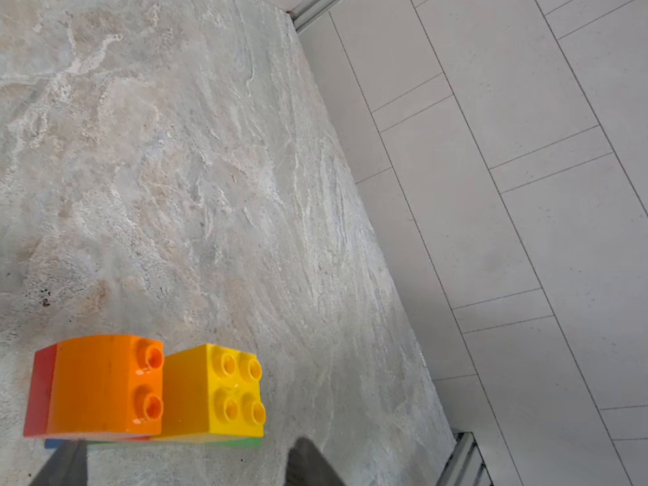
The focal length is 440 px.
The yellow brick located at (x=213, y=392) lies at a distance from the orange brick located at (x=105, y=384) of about 43 mm.
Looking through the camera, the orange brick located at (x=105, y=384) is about 140 mm away.
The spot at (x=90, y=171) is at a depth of 295 mm.
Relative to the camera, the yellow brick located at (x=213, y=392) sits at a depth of 167 mm.
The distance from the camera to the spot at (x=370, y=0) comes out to 780 mm.
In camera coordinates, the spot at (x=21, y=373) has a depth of 215 mm.
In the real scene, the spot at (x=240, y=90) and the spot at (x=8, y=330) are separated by 403 mm, point to point.
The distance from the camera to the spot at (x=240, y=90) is 537 mm.
